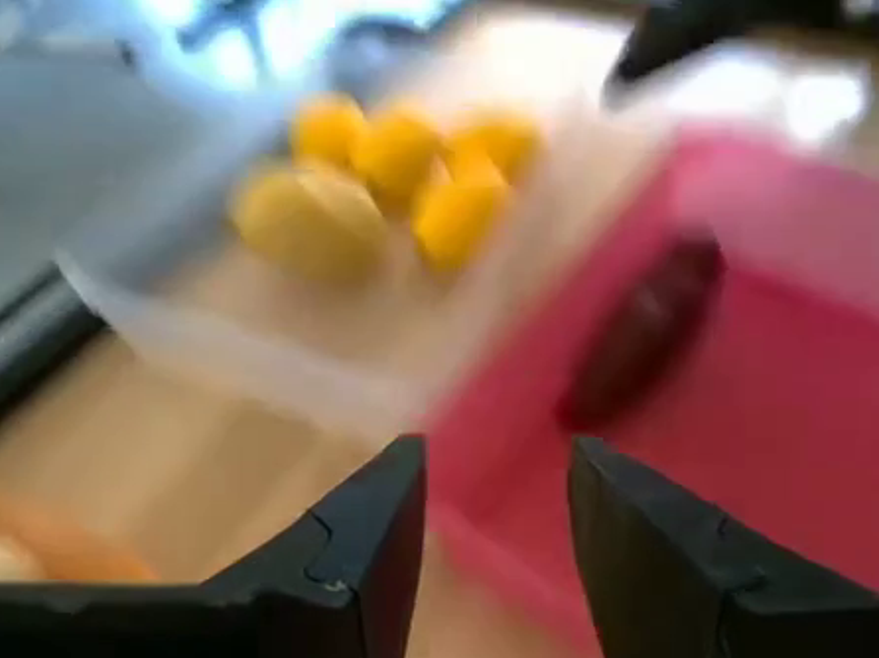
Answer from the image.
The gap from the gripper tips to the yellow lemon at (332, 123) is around 337 mm.
